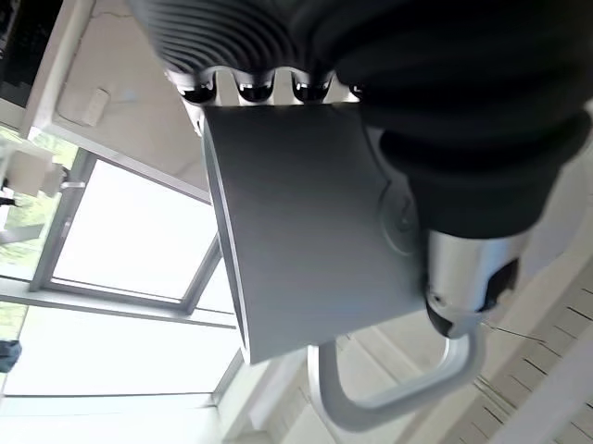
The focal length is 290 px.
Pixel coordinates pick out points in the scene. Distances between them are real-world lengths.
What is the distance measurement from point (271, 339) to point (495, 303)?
0.07 meters

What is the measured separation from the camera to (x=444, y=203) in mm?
63

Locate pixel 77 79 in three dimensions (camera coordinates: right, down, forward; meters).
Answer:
(-0.918, -0.647, 1.178)

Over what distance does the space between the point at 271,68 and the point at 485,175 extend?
0.07 metres

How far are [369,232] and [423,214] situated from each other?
16 mm

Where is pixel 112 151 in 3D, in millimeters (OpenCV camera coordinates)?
(-870, -396, 1329)

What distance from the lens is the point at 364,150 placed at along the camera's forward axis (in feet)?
0.28

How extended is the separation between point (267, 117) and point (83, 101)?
154.9 centimetres

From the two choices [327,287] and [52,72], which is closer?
[327,287]

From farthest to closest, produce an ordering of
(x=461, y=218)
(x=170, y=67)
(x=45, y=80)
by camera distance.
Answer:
(x=45, y=80), (x=170, y=67), (x=461, y=218)

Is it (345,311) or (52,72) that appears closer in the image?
(345,311)

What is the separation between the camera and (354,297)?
8.5 centimetres

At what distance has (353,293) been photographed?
85mm

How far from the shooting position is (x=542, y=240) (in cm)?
10.8

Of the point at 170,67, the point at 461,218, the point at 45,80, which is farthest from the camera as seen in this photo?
the point at 45,80

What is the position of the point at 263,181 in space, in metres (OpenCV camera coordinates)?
(-0.010, -0.015, 0.076)

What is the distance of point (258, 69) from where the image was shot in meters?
0.09

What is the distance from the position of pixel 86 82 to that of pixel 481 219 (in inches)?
62.82

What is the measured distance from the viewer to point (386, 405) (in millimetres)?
103

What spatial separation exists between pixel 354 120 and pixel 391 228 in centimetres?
3.4

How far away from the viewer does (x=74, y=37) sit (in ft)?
3.53

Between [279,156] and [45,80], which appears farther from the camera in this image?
[45,80]

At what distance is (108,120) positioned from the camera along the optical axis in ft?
4.17
